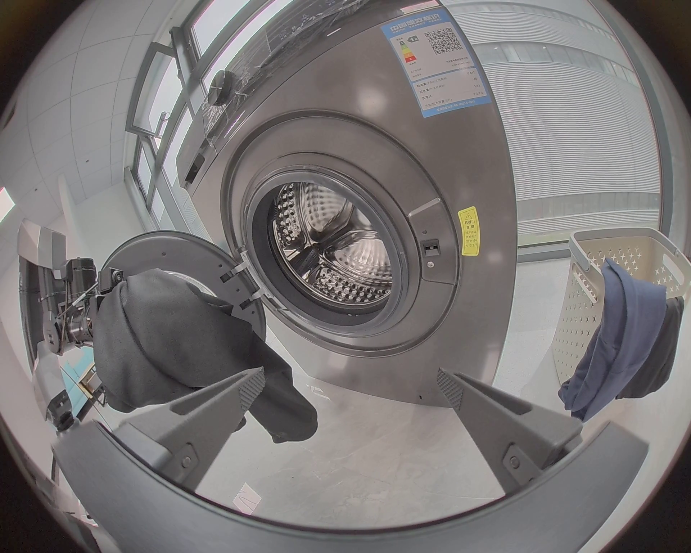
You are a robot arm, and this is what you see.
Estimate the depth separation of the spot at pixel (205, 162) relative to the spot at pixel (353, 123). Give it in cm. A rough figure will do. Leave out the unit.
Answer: 11
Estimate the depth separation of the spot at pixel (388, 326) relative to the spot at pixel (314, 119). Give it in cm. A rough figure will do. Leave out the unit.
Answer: 14
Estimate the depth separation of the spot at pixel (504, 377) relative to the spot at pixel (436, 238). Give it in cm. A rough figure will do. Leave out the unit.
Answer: 19
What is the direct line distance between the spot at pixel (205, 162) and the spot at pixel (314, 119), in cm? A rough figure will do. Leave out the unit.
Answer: 26
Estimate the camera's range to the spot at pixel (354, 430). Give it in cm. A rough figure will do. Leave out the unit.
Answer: 44
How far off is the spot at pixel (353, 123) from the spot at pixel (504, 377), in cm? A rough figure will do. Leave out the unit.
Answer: 66
